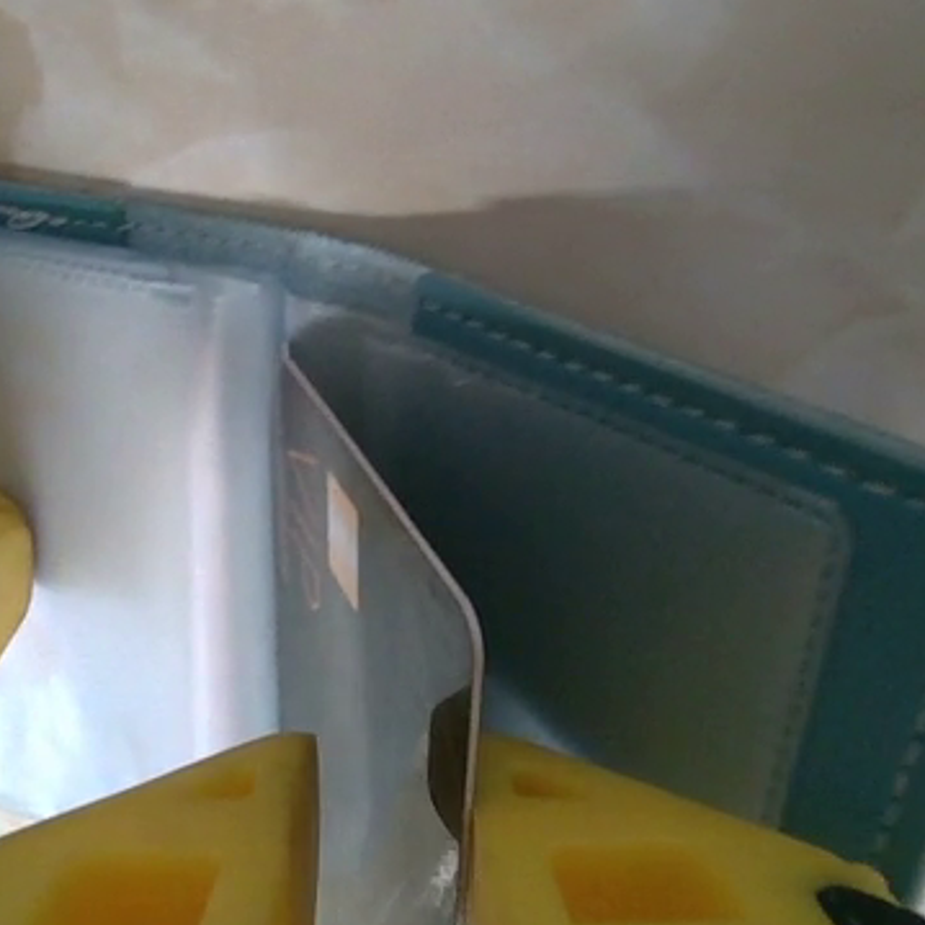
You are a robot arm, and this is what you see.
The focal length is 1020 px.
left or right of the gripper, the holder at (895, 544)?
right

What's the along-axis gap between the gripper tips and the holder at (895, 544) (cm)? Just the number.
1.3

